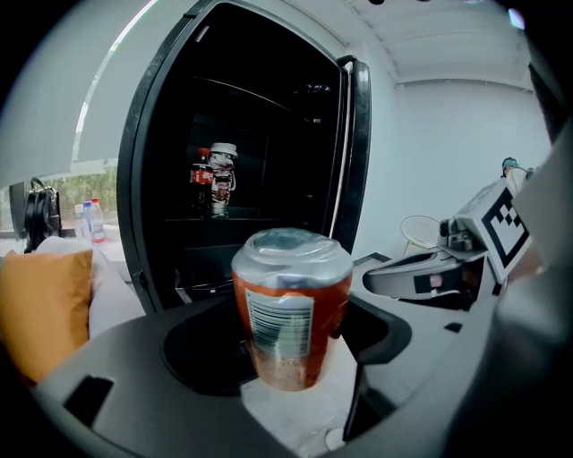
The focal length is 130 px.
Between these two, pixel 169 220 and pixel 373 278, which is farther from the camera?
pixel 169 220

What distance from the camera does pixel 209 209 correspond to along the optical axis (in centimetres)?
35.7

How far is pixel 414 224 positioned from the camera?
1230 millimetres

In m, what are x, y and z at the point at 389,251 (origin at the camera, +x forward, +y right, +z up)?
(1.562, 1.381, -0.316)

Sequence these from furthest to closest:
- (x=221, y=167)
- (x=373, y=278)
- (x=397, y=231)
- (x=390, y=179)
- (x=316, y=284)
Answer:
(x=397, y=231), (x=390, y=179), (x=221, y=167), (x=373, y=278), (x=316, y=284)

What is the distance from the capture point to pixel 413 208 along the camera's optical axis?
131.2 centimetres

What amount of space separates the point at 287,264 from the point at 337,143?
0.996 feet

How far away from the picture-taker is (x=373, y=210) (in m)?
1.197

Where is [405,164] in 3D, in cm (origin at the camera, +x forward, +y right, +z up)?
(130.5, 149.7, 82.4)

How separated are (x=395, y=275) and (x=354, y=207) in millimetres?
178

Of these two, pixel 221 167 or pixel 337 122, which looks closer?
pixel 337 122

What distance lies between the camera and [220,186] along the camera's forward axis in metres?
0.355

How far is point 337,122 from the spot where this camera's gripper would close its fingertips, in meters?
0.332

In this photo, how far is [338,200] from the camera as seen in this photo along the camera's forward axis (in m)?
0.273

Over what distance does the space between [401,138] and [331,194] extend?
2.065 meters

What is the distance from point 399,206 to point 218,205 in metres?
2.073

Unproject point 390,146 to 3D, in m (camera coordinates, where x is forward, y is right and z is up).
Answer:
(1.142, 1.139, 0.912)

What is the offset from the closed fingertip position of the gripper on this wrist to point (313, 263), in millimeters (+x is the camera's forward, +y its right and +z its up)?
(-61, 2, 40)

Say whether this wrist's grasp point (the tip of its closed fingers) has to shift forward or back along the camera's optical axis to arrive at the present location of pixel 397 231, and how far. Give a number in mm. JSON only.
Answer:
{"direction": "forward", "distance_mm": 1397}

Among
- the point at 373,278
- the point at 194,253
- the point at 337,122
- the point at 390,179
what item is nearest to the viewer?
the point at 373,278

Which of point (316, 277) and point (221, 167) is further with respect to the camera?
point (221, 167)

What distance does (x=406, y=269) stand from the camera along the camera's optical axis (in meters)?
0.105

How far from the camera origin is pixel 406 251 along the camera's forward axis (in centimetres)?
133.7

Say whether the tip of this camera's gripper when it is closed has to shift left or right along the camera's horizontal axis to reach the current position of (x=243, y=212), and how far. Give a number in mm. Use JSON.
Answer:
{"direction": "left", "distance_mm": 169}

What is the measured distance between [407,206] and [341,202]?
1785 mm

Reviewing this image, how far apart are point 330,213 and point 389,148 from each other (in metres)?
1.575

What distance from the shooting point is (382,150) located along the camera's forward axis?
1060 millimetres
